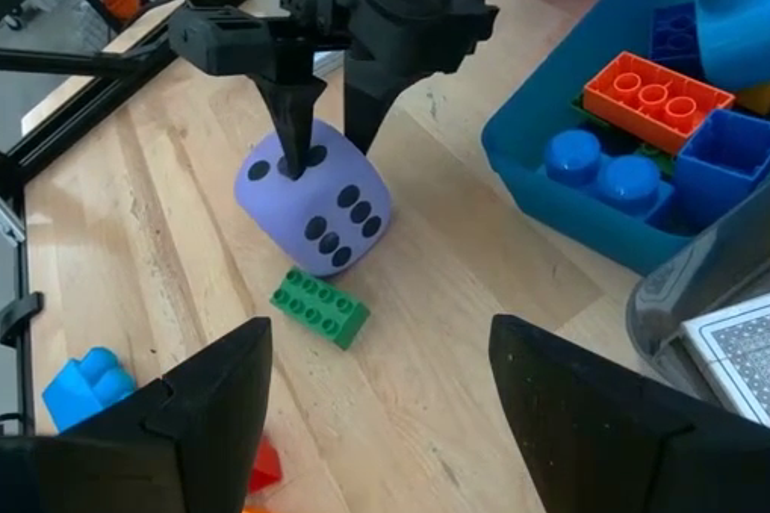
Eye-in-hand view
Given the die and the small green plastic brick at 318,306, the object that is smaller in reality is the small green plastic brick.
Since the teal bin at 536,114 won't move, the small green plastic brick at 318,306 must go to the right in the image to meet it.
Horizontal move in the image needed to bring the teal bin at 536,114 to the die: left.
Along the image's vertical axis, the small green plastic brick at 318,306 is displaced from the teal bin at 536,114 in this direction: down.
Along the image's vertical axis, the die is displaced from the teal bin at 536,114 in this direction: down.
